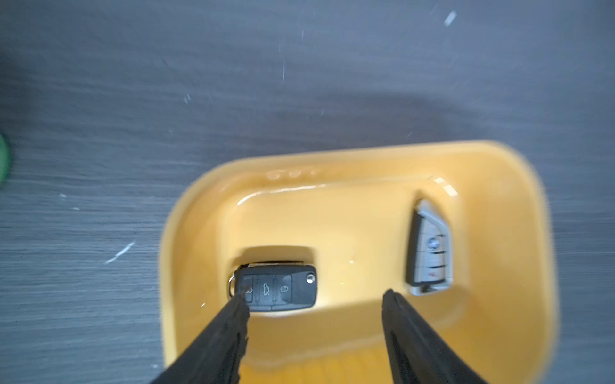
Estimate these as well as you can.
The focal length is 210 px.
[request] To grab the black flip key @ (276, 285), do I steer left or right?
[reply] left
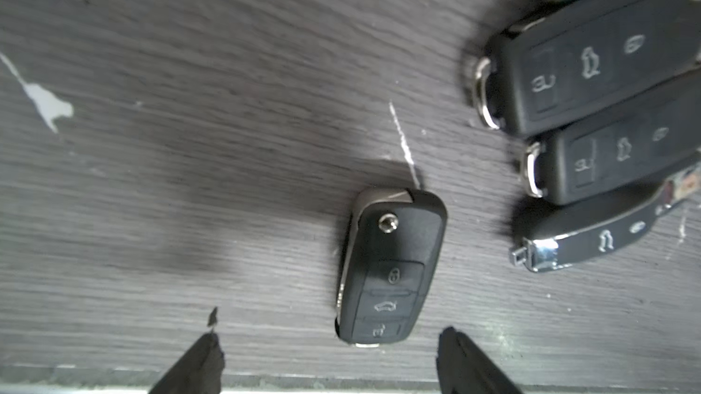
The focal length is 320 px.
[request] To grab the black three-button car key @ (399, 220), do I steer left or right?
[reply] right
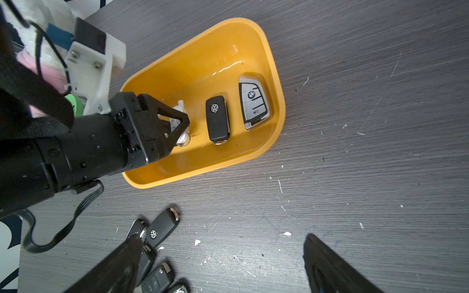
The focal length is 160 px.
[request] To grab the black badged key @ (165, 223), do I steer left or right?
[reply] left
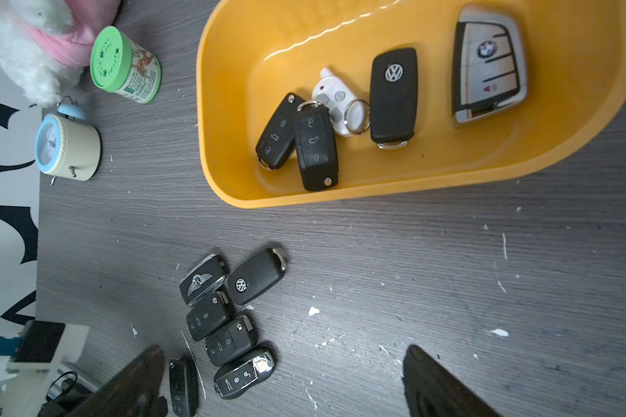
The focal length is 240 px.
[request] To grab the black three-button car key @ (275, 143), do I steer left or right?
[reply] left
